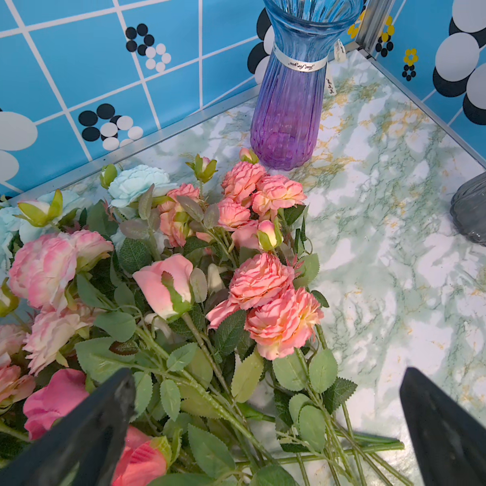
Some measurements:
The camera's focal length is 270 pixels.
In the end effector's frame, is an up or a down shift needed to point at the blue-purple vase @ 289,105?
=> Move the gripper up.
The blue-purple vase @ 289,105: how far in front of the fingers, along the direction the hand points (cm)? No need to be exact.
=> Looks like 31 centimetres.
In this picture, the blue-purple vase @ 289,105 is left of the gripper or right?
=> The blue-purple vase @ 289,105? right.
